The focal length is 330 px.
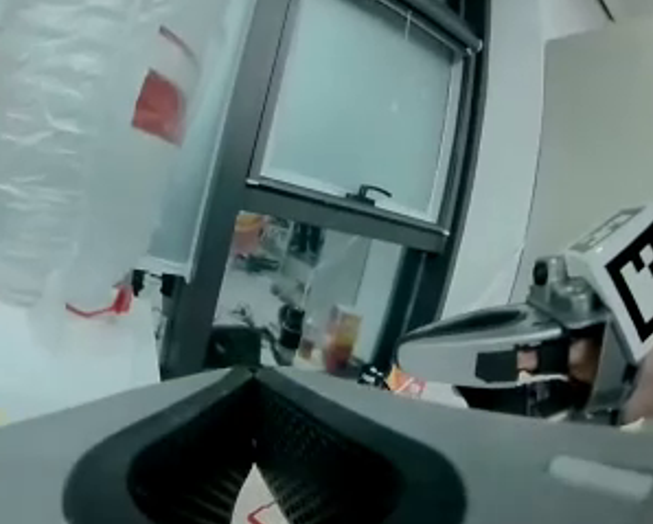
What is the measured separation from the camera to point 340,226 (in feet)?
3.459

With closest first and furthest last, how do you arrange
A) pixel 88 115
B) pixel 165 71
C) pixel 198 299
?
1. pixel 88 115
2. pixel 165 71
3. pixel 198 299

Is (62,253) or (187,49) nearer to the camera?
(62,253)

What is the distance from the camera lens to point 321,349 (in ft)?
5.043

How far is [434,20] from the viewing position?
1.064 m

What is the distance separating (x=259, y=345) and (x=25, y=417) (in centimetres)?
110.9

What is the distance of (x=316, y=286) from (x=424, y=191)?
1.875ft

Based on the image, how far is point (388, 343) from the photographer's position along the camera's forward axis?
1.530 meters

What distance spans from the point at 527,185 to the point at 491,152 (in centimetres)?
20.6

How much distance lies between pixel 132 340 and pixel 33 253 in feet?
0.524

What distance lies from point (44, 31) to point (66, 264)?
20.0 cm

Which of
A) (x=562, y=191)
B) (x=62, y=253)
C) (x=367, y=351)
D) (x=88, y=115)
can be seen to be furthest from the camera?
(x=367, y=351)

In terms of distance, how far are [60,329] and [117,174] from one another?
0.174 meters

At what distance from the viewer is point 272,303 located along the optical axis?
129.6 centimetres

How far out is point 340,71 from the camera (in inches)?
38.26

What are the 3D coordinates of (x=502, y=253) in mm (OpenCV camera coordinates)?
(636, -18, 1176)

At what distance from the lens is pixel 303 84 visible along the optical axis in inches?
35.92

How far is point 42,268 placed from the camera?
0.221 m

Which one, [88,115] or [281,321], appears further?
[281,321]

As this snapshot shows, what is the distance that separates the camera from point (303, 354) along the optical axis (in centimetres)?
148.9

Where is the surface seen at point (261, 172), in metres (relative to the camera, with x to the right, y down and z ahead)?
(-0.176, -0.249, 0.881)

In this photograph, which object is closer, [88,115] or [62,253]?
[88,115]

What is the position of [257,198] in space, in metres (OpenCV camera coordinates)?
(-0.186, -0.173, 0.875)
